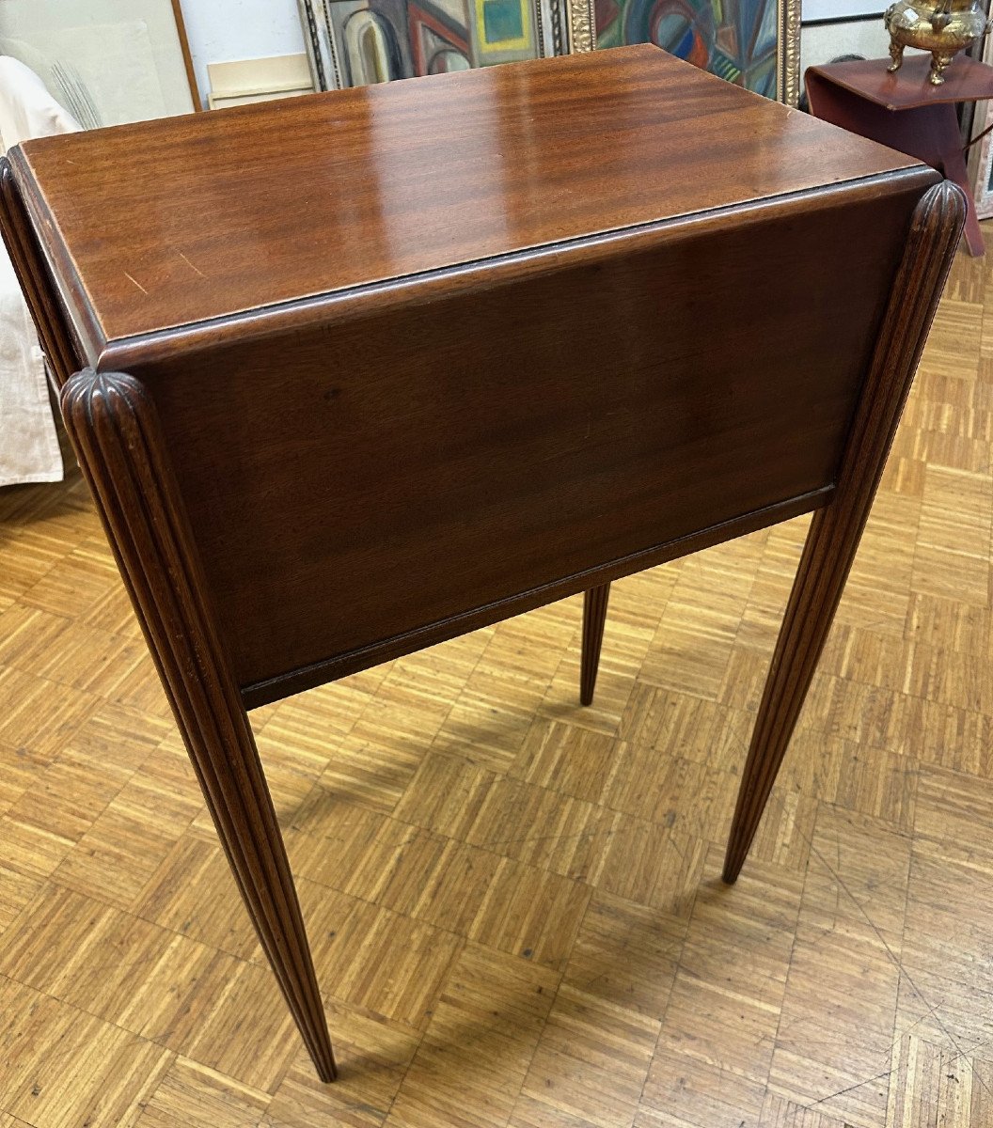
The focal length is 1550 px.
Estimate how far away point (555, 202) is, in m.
1.200
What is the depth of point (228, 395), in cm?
106.0
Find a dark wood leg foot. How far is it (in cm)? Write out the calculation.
Position in the image: (192, 670)
Endpoints: (90, 371), (333, 1076)
Size in the image = √((333 - 90)² + (1076 - 371)²) = 746 px
Physical size ≈ 55.0 cm
Depth = focal length × physical size / size in the image = 1550 × 55.0 / 746 = 114.3 cm
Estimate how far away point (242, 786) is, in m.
1.266
